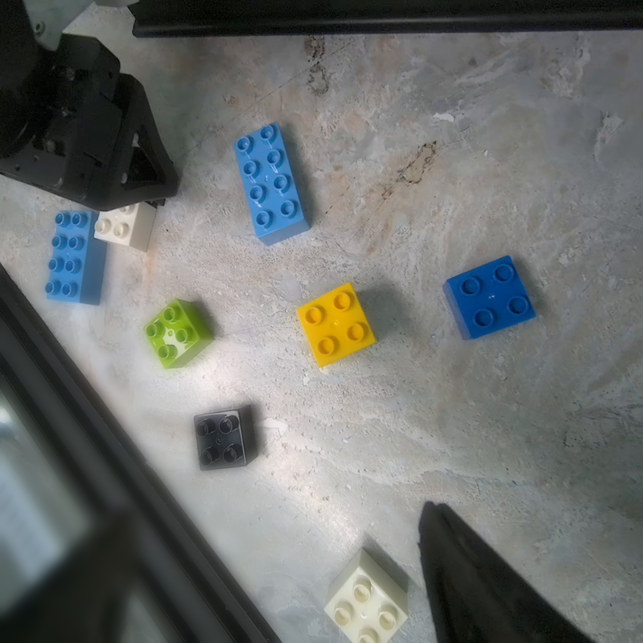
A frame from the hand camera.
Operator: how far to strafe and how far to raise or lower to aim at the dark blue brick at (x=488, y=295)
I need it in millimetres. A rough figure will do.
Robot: right: 107 mm / up: 16 mm
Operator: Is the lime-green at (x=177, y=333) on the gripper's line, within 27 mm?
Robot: no
